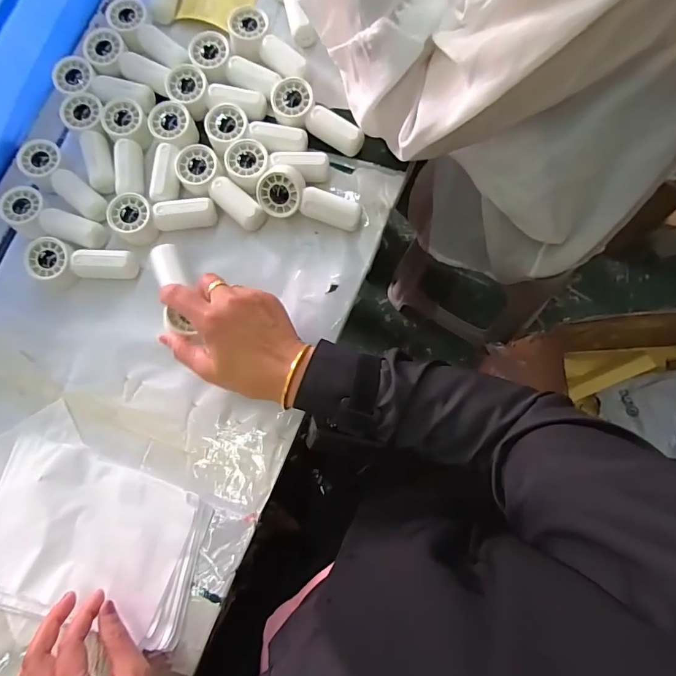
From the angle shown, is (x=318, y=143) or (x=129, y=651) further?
(x=318, y=143)

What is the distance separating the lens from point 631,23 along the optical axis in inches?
11.57

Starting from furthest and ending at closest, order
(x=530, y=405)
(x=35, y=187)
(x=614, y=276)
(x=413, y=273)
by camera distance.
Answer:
1. (x=614, y=276)
2. (x=413, y=273)
3. (x=35, y=187)
4. (x=530, y=405)

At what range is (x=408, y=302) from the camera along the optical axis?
1134 millimetres

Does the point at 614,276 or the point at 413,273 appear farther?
the point at 614,276

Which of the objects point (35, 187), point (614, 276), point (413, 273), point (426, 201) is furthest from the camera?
point (614, 276)

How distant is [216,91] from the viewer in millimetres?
488

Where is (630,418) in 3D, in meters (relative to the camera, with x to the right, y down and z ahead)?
(0.644, 0.181, 0.951)

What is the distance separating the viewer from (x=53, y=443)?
0.42 m

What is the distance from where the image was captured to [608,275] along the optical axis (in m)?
1.20

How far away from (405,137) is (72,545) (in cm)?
50.9

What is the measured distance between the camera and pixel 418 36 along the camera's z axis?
36.6cm

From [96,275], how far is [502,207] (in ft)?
1.55

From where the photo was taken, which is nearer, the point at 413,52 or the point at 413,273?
the point at 413,52

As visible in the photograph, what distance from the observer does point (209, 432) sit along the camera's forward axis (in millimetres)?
433

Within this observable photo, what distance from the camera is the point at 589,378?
0.98 meters

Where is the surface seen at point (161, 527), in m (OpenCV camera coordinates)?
(-0.174, 0.188, 0.402)

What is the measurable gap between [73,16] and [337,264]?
1.500 feet

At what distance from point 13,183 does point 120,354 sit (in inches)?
9.85

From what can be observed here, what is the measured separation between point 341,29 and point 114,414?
43.2 cm

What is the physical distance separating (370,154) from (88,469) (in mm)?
461

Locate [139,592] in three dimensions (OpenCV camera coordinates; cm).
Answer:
(-19.3, 24.8, 39.1)

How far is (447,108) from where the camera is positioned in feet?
1.19
